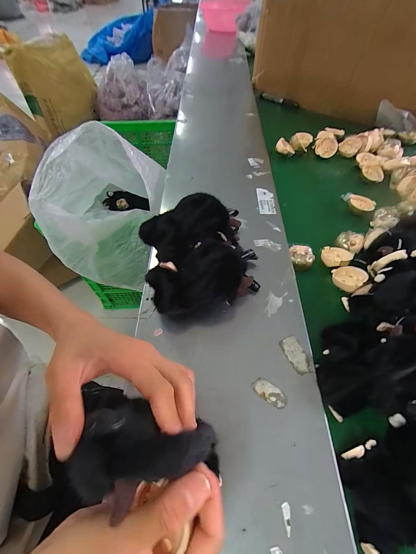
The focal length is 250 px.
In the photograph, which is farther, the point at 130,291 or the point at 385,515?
the point at 130,291

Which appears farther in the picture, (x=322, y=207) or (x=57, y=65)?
(x=57, y=65)

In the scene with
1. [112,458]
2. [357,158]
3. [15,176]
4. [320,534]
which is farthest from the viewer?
[15,176]

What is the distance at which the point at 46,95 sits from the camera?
118.7cm

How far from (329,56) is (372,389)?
0.97 metres

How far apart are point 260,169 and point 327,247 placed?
0.781 feet

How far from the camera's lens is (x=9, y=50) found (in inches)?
42.22

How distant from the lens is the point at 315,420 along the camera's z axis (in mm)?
279

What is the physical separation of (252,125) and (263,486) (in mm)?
840

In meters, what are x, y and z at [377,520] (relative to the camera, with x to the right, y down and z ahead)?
(0.162, 0.232, 0.234)

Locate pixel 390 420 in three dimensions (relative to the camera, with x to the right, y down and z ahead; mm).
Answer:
(219, 173, 295)

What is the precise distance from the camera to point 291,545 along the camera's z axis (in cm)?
22.5

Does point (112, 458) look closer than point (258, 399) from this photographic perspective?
Yes

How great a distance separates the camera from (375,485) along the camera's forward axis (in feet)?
0.81

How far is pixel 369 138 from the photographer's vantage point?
602 mm

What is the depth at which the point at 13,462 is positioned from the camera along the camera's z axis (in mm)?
308

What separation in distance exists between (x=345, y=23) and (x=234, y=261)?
0.82m

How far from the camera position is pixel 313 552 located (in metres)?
0.22

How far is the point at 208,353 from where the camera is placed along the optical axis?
0.32 metres

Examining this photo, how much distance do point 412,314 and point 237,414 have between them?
246 millimetres

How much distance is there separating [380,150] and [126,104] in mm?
1254

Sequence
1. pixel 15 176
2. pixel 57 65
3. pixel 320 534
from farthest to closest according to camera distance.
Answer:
pixel 57 65
pixel 15 176
pixel 320 534

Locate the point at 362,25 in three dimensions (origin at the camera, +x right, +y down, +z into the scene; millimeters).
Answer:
(419, -684, 666)
